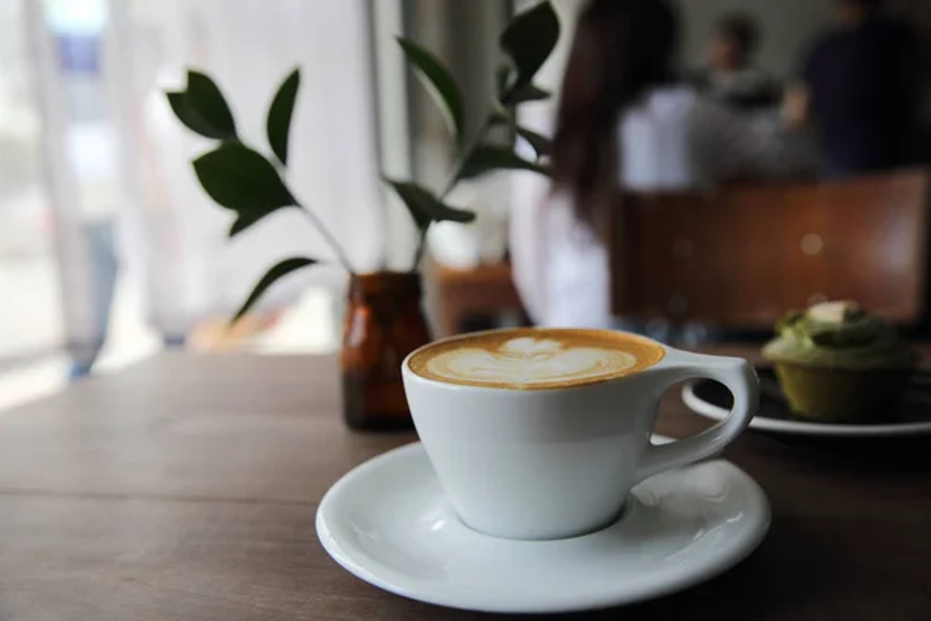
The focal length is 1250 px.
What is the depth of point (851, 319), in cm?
57.3
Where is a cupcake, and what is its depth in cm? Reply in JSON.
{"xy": [840, 364], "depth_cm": 56.2}
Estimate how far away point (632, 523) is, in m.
0.465
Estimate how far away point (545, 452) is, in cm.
44.4
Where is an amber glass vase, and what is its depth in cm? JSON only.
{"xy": [380, 348], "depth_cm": 63.1}
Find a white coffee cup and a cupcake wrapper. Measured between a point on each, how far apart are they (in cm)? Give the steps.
White coffee cup: at (564, 443), depth ≈ 44.3 cm
Cupcake wrapper: at (843, 392), depth ≈ 56.5 cm
Difference across the image ≈ 13.6 cm
Depth difference = 56.5 - 44.3 = 12.2 cm
Total distance = √(difference across the image² + depth difference²) = √(13.6² + 12.2²) = 18.3 cm
